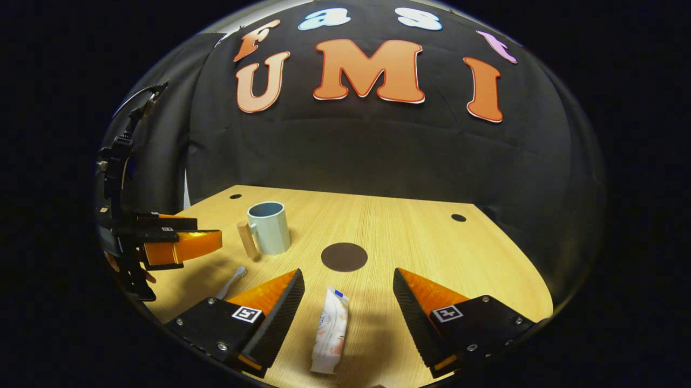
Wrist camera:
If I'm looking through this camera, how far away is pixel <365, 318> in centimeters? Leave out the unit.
20.8
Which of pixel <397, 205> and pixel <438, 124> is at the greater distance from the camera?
pixel <397, 205>
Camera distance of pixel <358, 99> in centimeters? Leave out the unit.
44.7
